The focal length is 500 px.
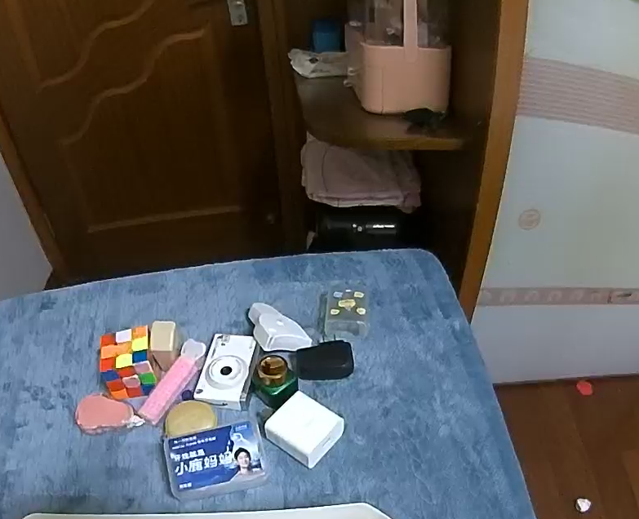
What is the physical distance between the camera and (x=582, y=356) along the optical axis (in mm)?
1221

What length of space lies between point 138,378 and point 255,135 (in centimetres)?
106.8

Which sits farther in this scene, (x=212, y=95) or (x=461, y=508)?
(x=212, y=95)

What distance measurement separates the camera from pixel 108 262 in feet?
5.38

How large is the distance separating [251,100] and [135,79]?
0.33 m

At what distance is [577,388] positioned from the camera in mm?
1265

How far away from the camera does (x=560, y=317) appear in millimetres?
1117

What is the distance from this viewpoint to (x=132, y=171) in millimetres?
1454

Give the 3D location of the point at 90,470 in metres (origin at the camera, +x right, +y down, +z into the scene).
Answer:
(-0.223, 0.197, 0.421)

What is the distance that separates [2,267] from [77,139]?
438mm

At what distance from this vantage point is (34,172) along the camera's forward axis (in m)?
1.40

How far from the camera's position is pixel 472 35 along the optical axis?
0.77 m

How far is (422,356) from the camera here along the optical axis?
0.53 metres

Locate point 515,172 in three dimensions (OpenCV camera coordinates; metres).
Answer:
(0.352, -0.174, 0.864)

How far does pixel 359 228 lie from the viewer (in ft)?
3.87

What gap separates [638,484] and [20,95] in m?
1.98

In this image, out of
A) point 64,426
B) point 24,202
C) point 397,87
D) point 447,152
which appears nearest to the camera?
point 64,426

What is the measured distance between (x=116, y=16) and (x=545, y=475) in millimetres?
1577

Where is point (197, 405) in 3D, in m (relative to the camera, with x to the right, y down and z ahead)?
(-0.119, 0.141, 0.465)

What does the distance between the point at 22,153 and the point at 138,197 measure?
40.2 centimetres

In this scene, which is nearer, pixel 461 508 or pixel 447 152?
pixel 461 508

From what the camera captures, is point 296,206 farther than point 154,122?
Yes

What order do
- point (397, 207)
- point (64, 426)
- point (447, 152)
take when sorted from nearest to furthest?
point (64, 426) < point (447, 152) < point (397, 207)
